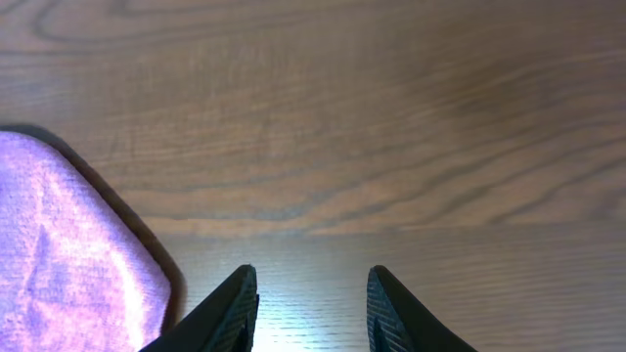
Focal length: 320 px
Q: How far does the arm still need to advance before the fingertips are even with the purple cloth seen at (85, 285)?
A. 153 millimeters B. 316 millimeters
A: A
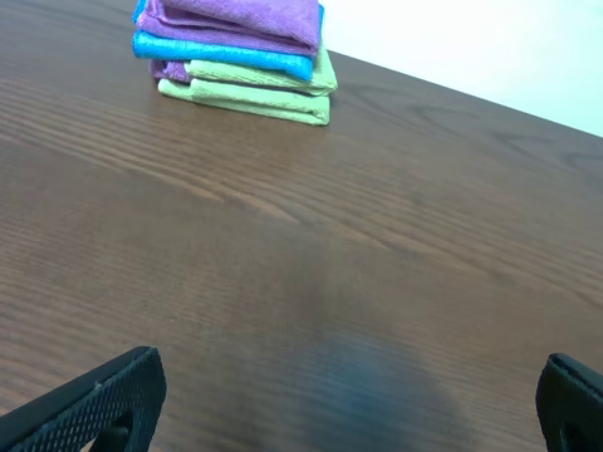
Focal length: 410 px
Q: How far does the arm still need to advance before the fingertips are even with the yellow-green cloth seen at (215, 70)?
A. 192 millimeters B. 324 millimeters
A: B
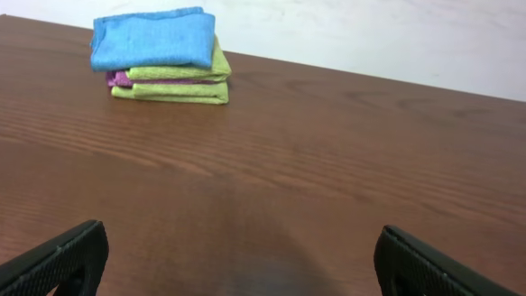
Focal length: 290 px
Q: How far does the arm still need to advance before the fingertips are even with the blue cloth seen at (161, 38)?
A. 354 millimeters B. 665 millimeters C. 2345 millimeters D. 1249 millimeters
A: A
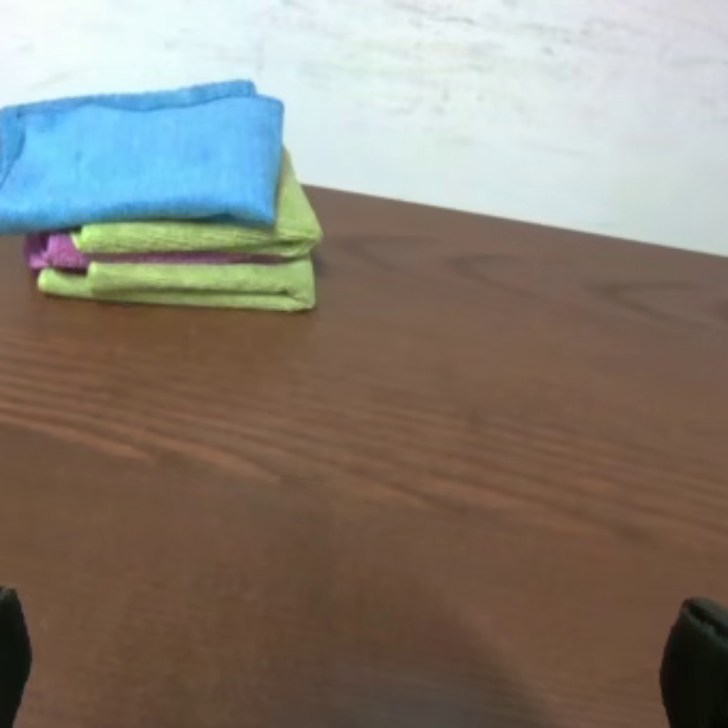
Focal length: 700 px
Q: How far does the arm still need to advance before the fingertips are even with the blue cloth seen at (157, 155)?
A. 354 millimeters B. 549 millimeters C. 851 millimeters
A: A
